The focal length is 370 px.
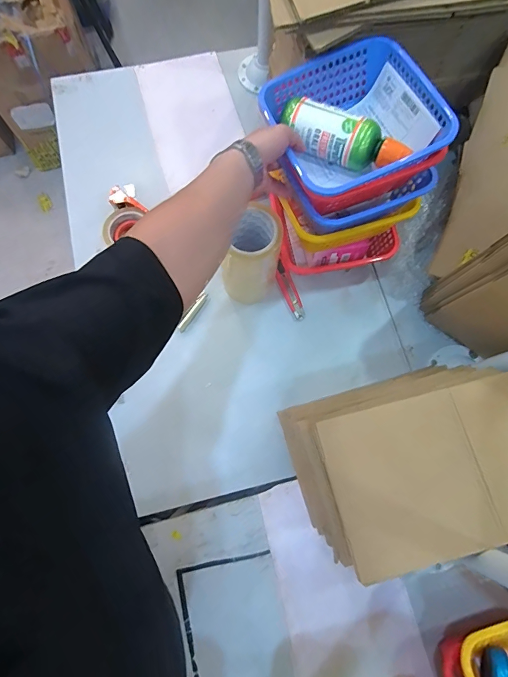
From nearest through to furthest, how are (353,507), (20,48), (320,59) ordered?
(353,507), (320,59), (20,48)

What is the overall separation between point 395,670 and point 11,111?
194.9cm

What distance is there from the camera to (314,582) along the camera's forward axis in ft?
1.999

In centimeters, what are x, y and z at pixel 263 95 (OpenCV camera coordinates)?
(1.4, -36.4, 55.2)

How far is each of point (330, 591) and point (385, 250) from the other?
602 millimetres

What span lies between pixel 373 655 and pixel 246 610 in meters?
0.212

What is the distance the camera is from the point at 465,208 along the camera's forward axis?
640mm

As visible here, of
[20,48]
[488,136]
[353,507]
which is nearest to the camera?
[353,507]

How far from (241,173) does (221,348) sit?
35.6 cm

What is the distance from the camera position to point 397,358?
71.2 centimetres

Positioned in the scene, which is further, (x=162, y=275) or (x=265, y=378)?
(x=265, y=378)

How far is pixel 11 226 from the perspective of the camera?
1.622 meters

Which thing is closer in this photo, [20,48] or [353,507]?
[353,507]

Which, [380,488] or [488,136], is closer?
[380,488]

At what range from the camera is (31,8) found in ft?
4.393

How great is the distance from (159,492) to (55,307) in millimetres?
463

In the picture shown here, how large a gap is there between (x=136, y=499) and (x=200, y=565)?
6.04 inches

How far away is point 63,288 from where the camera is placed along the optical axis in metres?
0.292

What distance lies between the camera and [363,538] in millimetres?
472

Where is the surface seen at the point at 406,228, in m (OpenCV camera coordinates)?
(0.287, -0.207, 0.691)

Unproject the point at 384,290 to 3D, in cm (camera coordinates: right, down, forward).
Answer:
(26.8, -9.8, 75.6)

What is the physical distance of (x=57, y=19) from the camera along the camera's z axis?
1208 mm

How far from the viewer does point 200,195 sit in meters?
0.414
